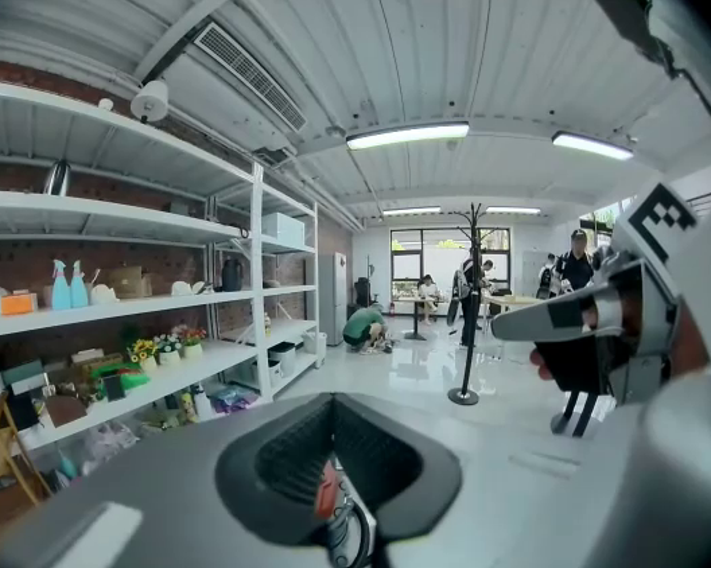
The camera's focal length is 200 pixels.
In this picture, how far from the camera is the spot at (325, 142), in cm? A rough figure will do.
I'd say 217 centimetres.
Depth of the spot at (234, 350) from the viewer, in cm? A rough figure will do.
122 centimetres, roughly.
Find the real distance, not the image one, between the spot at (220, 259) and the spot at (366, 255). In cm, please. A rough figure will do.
Estimated: 470 centimetres.
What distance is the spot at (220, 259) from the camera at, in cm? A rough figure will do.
Close to 161 centimetres.
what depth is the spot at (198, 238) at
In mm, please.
It's about 1177 millimetres away.
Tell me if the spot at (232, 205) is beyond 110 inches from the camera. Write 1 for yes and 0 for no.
0
